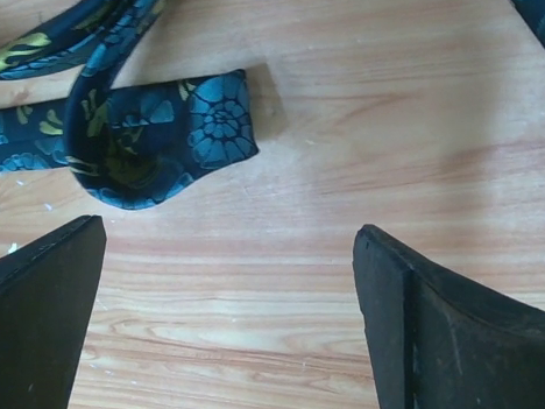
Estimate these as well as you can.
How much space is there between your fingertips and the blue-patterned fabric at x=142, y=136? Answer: Approximately 0.085 m.
